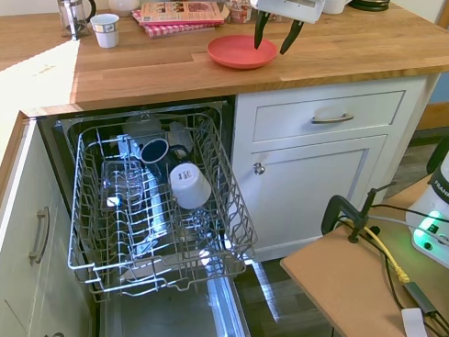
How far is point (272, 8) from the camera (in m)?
0.907
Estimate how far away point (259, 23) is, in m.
0.941
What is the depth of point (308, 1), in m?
0.929
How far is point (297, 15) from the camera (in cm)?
93.8
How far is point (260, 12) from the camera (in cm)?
92.7
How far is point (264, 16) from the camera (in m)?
0.920
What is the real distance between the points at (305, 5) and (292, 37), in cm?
8.4
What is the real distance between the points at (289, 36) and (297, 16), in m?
0.059
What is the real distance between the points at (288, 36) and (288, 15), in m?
0.067
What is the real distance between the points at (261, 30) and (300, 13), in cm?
11.0
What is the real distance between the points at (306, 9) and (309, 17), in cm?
2.7
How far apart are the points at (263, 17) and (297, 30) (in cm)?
11.5
